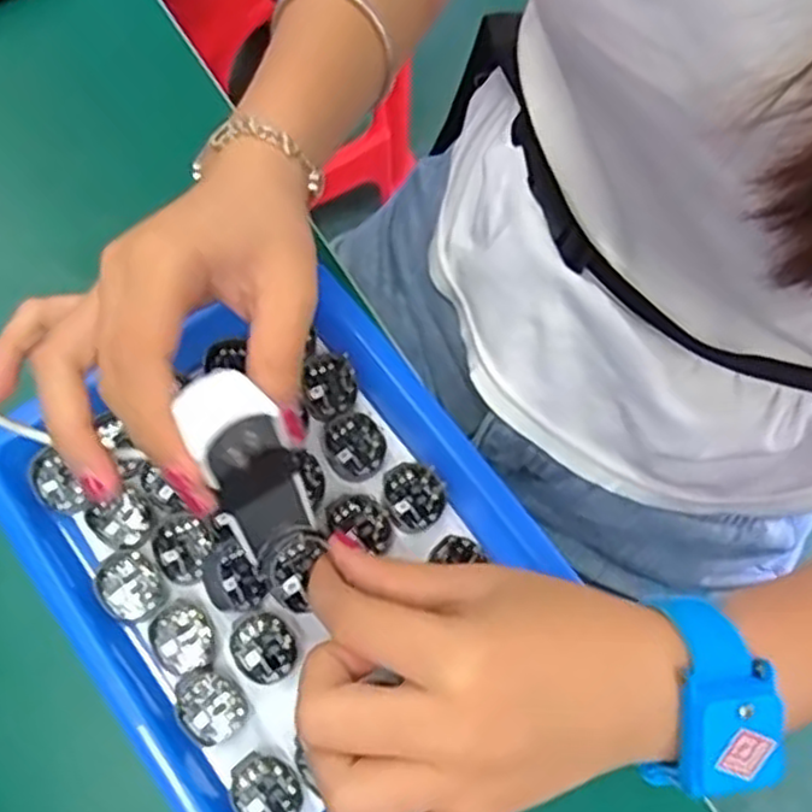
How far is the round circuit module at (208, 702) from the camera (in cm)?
32.5
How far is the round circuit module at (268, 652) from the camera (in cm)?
33.1
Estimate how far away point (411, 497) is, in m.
0.353
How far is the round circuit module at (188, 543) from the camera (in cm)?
34.1
